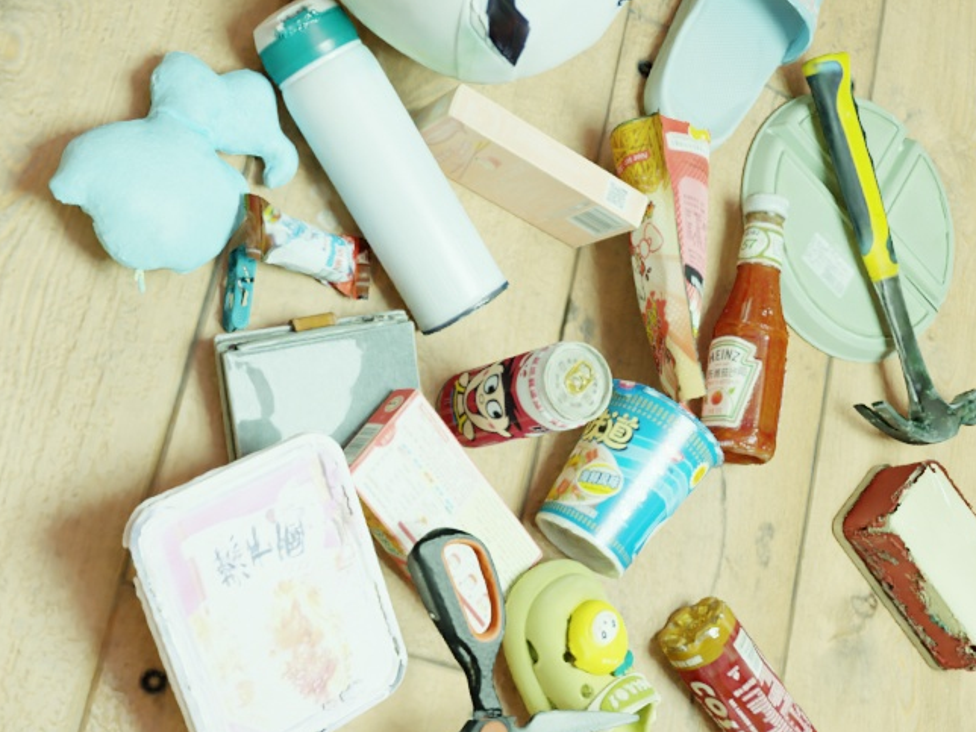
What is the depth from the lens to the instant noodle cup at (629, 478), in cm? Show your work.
Edge pixels: (679, 404), (575, 560)
Real size across the line of sight: about 12.8 cm
Size in pixels = sqrt((679 - 575)^2 + (560 - 404)^2) = 187 px
Focal length: about 1390 px
Distance from the camera = focal length * real size / size in pixels = 1390 * 12.8 / 187 = 95.1 cm
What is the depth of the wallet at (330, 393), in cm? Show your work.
Edge pixels: (222, 397), (419, 371)
Real size across the line of sight: about 12.4 cm
Size in pixels = sqrt((419 - 222)^2 + (397 - 371)^2) = 199 px
Distance from the camera = focal length * real size / size in pixels = 1390 * 12.4 / 199 = 86.6 cm
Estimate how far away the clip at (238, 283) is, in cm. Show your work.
Edge pixels: (244, 244), (233, 332)
Real size across the line of sight: about 5.4 cm
Size in pixels = sqrt((244 - 233)^2 + (332 - 244)^2) = 89 px
Distance from the camera = focal length * real size / size in pixels = 1390 * 5.4 / 89 = 84.3 cm
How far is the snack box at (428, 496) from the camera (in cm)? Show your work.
Edge pixels: (369, 415), (505, 591)
Real size across the line of sight: about 14.1 cm
Size in pixels = sqrt((505 - 369)^2 + (591 - 415)^2) = 222 px
Distance from the camera = focal length * real size / size in pixels = 1390 * 14.1 / 222 = 88.3 cm
